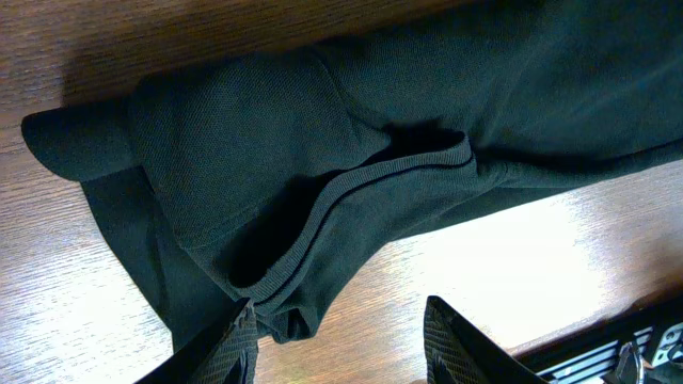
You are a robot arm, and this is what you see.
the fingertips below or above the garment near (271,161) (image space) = Below
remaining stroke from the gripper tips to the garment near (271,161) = 8.0 cm
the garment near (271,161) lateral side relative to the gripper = Left
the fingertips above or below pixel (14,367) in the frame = Above
